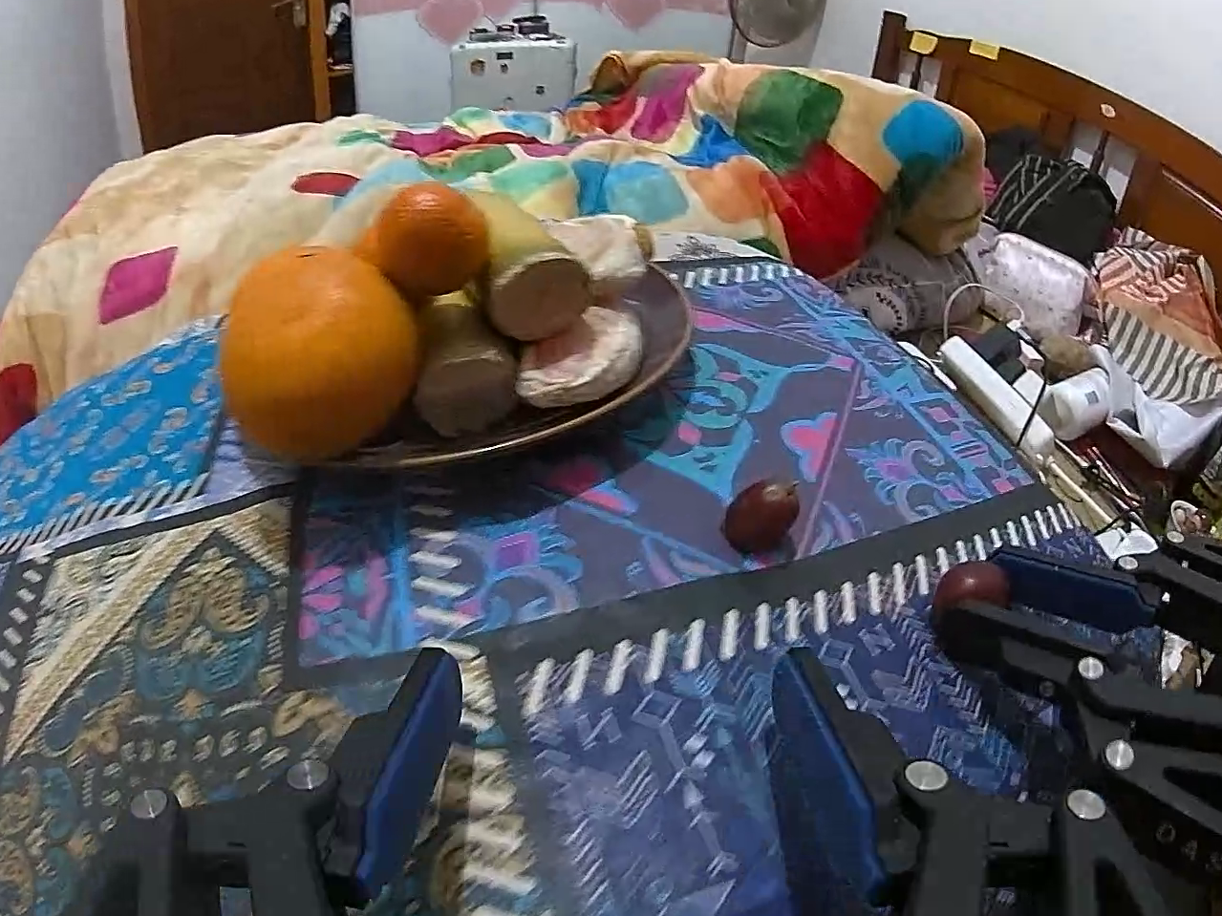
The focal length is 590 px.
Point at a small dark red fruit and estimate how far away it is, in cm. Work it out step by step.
Pixel: (762, 510)
Endpoints: (740, 551), (779, 482)
Span in the image = √((779 − 740)² + (551 − 482)²) = 79 px
Actual span ≈ 2.3 cm
Distance from the camera = focal length × actual span ÷ span in the image = 590 × 2.3 ÷ 79 = 17.2 cm
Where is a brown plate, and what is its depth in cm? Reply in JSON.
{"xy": [656, 304], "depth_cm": 24.4}
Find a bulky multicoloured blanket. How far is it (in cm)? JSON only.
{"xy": [784, 161], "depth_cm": 60.8}
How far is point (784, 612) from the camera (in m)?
0.156
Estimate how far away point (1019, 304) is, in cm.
72.2
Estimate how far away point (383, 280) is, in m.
0.153
